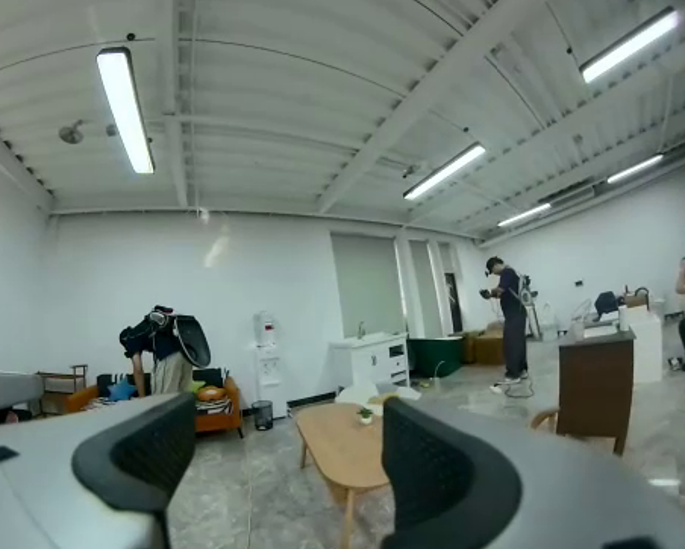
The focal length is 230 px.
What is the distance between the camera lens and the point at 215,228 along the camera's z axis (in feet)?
8.735

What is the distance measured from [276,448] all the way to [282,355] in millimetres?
1238

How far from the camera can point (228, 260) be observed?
265.6 cm

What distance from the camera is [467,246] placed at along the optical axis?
18.803 ft

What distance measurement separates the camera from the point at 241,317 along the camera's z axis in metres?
2.578

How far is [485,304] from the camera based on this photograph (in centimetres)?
538.4

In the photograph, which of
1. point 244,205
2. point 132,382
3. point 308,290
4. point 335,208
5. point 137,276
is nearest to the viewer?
point 132,382

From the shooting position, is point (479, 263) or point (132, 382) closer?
point (132, 382)

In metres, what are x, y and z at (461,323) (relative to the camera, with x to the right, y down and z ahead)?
(2.799, 1.102, 5.180)

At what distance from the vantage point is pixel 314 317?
3.108 meters

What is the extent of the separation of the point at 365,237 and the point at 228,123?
2.977m

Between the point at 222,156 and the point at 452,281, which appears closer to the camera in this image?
the point at 222,156

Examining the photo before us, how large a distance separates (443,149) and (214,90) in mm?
2532

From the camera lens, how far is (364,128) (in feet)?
7.016

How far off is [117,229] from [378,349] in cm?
372.3

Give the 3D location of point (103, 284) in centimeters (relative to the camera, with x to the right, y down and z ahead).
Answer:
(-271.2, 7.9, 173.8)

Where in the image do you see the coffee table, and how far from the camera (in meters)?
[350, 454], 0.902 meters

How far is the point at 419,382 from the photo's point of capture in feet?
10.673
